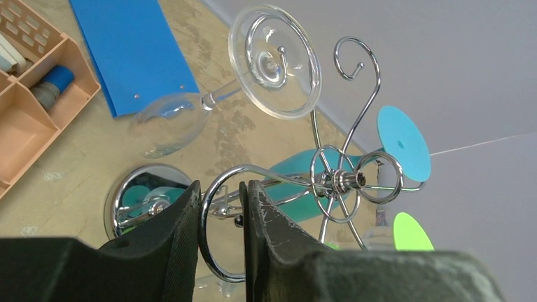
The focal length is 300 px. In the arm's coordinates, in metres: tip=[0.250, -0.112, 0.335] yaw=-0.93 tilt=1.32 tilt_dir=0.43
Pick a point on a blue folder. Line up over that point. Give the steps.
Blue folder: at (138, 58)
Going straight down, the gripper lands at: (72, 236)
Error right in the picture ~ 0.036 m
Error up in the picture ~ 0.282 m
Picture right, in the arm's axes = (cos(yaw), sin(yaw)) = (cos(-0.93), sin(-0.93)) = (0.598, -0.802)
Picture up, in the arm's axes = (-sin(yaw), cos(yaw)) = (0.802, 0.598)
Move = error right * picture right + error up * picture up = 0.036 * (0.598, -0.802) + 0.282 * (0.802, 0.598) = (0.248, 0.140) m
Target = tip + move = (0.250, -0.112) + (0.248, 0.140) = (0.498, 0.028) m
Length of the move = sqrt(0.248**2 + 0.140**2) = 0.285 m
Lined up before the move (within 0.02 m)? 0.285 >= 0.02, so no
